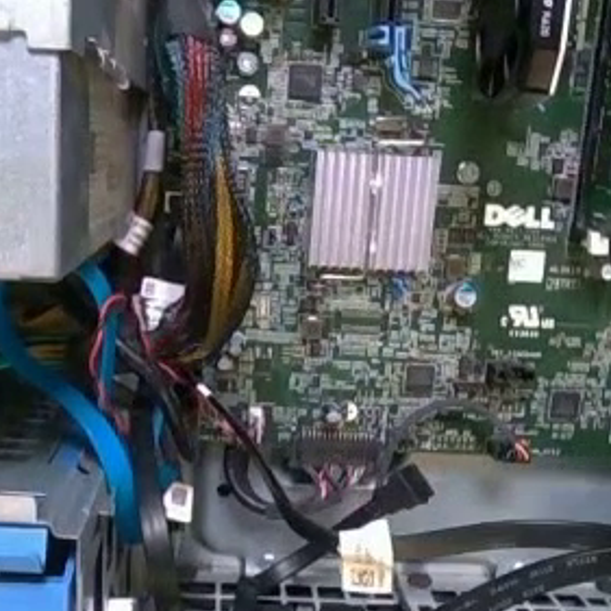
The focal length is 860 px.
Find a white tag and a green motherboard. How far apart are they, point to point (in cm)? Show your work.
White tag: pixel (364, 549), depth ≈ 22.8 cm
Green motherboard: pixel (533, 312), depth ≈ 32.1 cm
Gap across the image ≈ 10.4 cm
Depth gap = 32.1 - 22.8 = 9.3 cm
Straight-line distance = √(gap across the image² + depth gap²) = √(10.4² + 9.3²) = 14.0 cm
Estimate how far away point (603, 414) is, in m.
0.33
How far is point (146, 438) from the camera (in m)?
0.24
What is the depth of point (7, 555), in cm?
19.0
